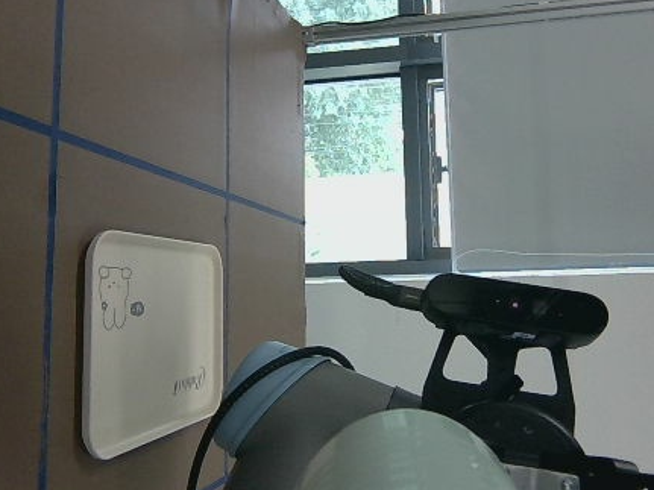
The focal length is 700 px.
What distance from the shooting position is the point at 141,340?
78.2cm

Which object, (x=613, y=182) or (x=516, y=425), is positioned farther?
(x=613, y=182)

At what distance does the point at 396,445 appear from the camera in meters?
0.160

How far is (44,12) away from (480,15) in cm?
91.3

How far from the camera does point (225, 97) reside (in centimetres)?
103.0

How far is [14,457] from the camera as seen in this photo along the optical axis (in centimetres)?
59.1

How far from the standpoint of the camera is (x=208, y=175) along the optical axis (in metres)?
0.966

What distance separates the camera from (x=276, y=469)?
1.323 ft

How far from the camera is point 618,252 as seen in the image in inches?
89.91

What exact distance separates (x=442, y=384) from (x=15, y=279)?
0.400 m

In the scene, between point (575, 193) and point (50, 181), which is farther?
point (575, 193)

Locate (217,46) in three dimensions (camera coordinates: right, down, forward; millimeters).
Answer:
(-156, -285, 1009)

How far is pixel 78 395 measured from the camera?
67.4 cm

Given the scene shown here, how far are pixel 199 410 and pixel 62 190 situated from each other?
373mm

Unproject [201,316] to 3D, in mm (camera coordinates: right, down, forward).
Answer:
(-162, 92, 927)

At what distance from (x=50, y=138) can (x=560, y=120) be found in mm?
2022

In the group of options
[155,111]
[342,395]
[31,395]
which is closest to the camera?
[342,395]

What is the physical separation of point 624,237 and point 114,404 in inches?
77.48

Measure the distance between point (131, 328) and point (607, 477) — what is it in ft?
1.930

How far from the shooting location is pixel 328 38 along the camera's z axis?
1.413 m

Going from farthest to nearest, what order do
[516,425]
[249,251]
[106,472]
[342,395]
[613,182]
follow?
[613,182] → [249,251] → [106,472] → [342,395] → [516,425]

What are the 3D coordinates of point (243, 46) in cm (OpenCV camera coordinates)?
(-13.1, -31.4, 110.8)

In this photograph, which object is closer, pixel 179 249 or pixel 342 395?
pixel 342 395
